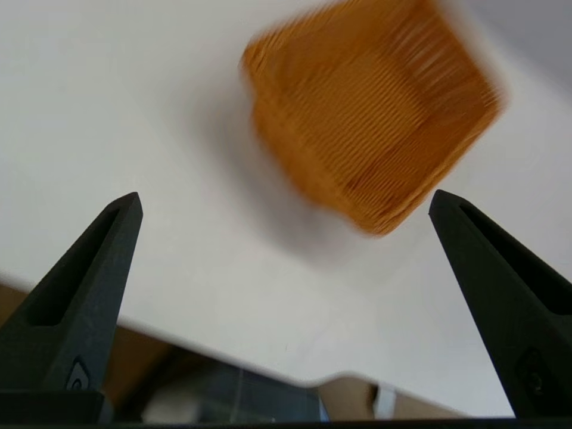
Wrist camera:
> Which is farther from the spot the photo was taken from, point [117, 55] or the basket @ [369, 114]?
The basket @ [369, 114]
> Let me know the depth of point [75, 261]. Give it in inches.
3.4 inches
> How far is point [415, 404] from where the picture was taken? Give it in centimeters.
40.9 centimeters
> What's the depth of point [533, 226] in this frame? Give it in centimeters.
56.3 centimeters
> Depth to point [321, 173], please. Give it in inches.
12.4 inches
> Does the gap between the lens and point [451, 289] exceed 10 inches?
Yes
